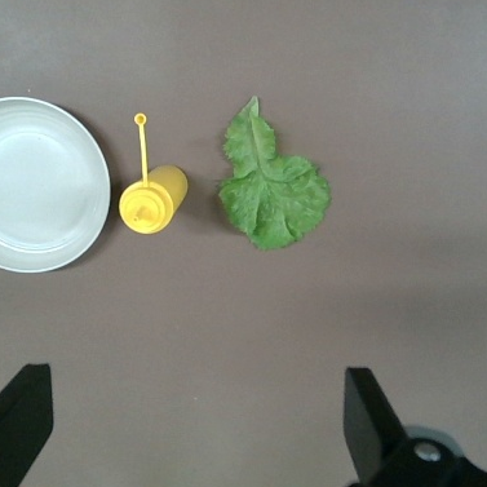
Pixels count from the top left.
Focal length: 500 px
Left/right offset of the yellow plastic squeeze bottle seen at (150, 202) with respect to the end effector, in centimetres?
5.9 centimetres left.

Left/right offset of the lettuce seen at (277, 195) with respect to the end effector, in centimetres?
6.1 centimetres right.

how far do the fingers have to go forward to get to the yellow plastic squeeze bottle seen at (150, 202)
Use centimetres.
26.7 centimetres.

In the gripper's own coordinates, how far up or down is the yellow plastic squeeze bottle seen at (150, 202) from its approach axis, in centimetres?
2.5 centimetres up.

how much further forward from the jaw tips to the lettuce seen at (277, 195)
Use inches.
15.9 inches.

